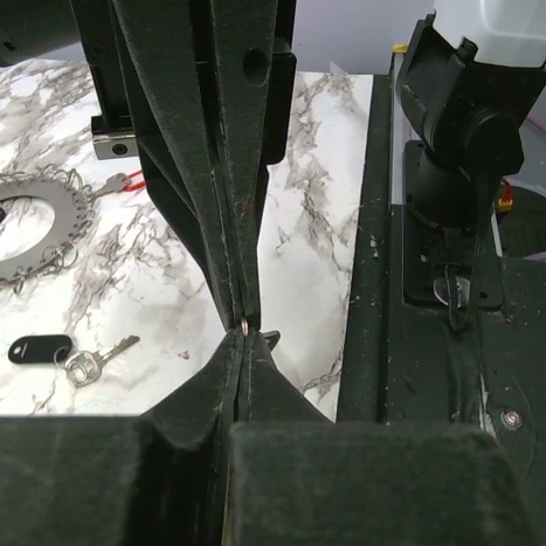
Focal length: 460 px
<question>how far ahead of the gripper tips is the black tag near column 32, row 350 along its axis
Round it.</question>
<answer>The black tag near column 32, row 350: 0.09 metres.</answer>
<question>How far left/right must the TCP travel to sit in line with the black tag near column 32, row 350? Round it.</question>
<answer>Something like 0.16 metres to the left.</answer>
